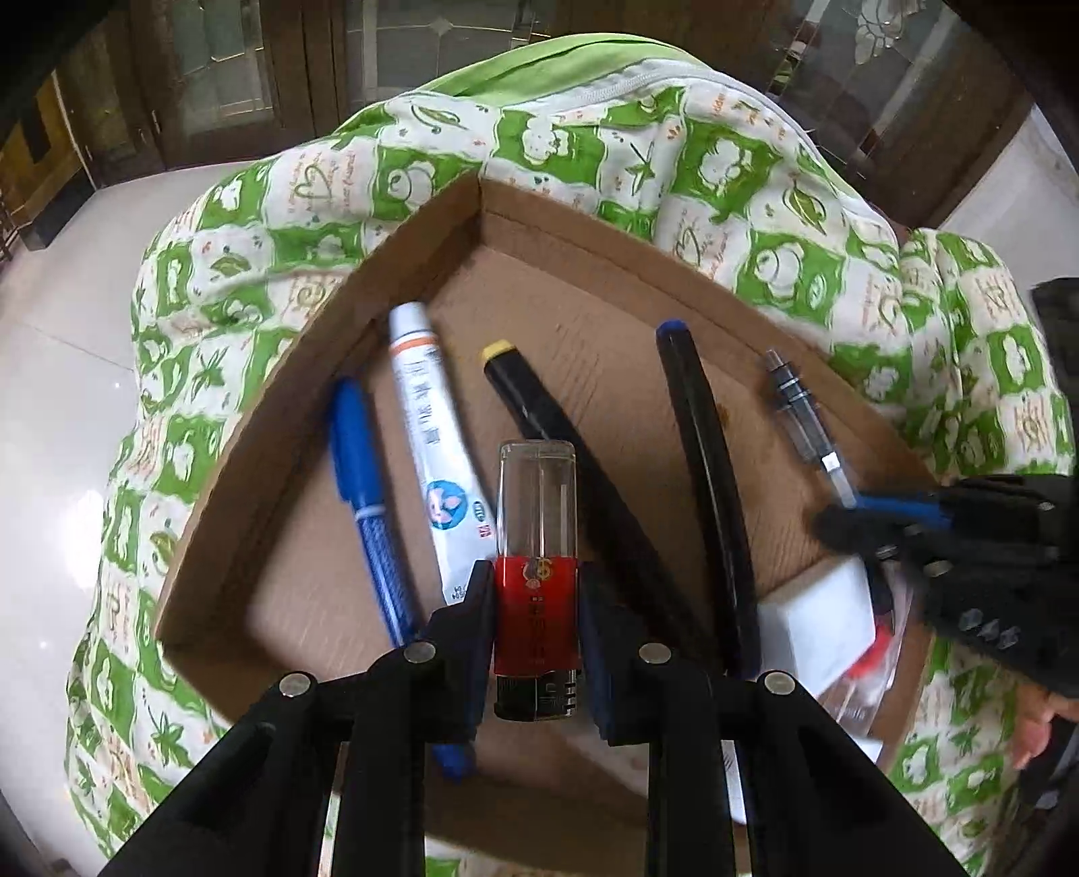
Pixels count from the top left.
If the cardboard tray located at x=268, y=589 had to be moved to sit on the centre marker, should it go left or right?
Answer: Right
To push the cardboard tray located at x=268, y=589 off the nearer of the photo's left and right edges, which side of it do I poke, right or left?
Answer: Right
